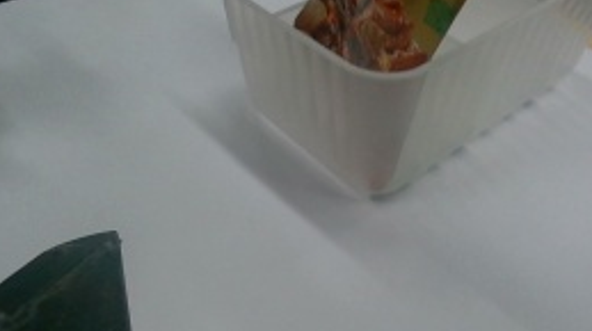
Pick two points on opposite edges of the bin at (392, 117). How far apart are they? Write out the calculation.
Real size ≈ 22.8 cm
Edge pixels: (250, 101), (584, 50)
Size in pixels = √((584 − 250)² + (101 − 50)²) = 338 px
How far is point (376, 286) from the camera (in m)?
0.251
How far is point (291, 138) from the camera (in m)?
0.309
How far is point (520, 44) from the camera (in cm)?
26.5
